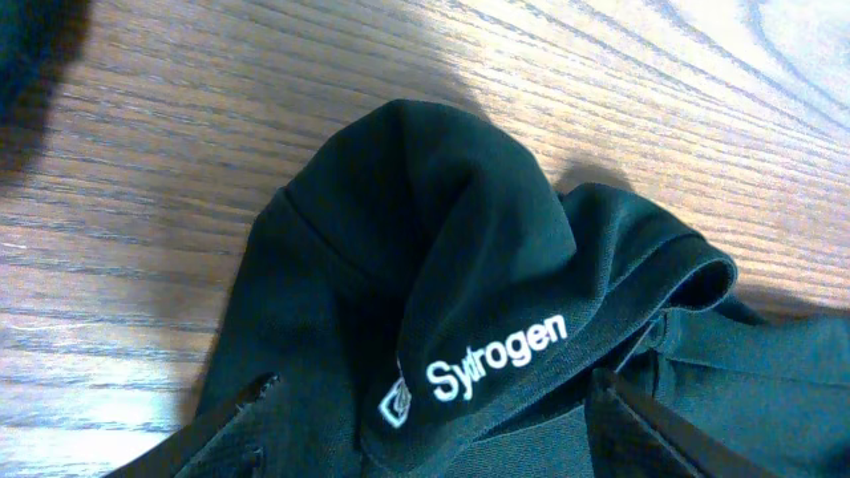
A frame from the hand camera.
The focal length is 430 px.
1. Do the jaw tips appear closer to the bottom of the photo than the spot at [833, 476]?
No.
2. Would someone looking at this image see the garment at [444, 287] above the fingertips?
Yes.
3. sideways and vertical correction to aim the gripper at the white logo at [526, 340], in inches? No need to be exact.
You'd go 1 inch to the right and 0 inches up.
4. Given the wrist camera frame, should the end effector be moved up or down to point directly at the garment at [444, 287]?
I'd say up.
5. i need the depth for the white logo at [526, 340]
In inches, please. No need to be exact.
It's 4 inches away.
